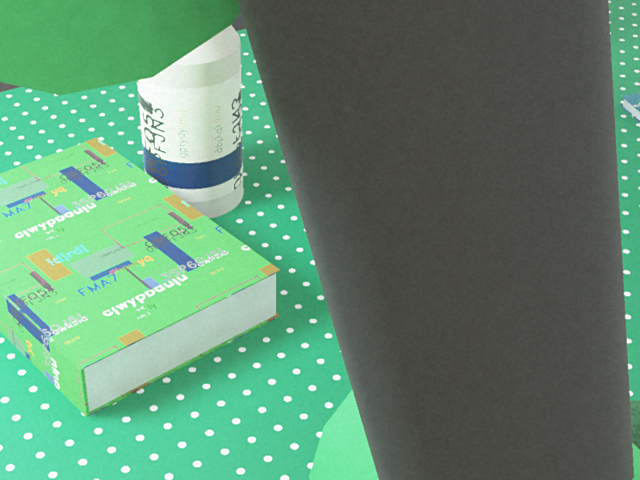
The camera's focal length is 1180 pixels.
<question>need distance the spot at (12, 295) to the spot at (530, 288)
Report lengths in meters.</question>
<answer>Around 0.459m.</answer>
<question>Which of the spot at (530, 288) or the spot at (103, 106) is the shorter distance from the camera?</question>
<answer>The spot at (530, 288).</answer>
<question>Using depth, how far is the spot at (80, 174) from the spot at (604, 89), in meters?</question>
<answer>Around 0.564m.</answer>
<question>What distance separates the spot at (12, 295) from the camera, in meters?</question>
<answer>Around 0.678m.</answer>
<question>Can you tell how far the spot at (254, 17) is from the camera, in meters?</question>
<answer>Around 0.253m.</answer>
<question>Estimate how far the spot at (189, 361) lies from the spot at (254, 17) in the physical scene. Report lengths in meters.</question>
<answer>Around 0.454m.</answer>
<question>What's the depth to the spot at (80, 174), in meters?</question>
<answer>Around 0.786m.</answer>
